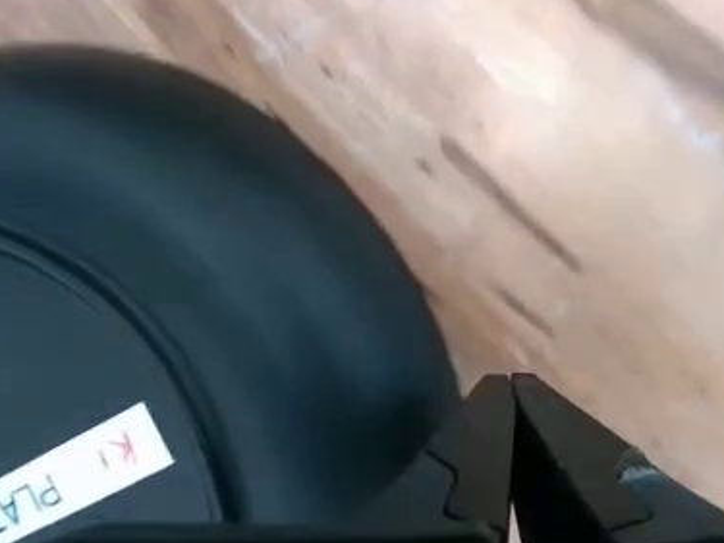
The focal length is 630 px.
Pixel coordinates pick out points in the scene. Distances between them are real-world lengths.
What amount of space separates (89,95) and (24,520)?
0.081 metres

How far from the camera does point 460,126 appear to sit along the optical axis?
0.120 meters

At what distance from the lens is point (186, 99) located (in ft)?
0.415

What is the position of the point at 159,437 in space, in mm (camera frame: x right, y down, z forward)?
(-35, 29, 114)

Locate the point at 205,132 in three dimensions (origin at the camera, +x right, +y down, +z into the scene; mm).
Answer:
(-29, -26, 122)

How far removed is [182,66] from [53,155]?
3.6cm

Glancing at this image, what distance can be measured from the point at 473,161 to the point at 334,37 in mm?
38

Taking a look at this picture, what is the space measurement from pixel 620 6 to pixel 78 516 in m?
0.137

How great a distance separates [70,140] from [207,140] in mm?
23

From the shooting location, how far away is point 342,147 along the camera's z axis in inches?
5.08

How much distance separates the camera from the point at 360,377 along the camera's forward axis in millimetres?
114

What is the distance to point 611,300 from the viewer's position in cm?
11.3

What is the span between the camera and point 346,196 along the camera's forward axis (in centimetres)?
12.5

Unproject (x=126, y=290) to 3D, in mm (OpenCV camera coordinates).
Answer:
(-40, 3, 114)

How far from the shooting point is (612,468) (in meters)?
0.066

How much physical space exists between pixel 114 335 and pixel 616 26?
10.5 cm

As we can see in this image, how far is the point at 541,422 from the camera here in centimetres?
8.0

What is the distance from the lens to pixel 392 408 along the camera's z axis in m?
0.116
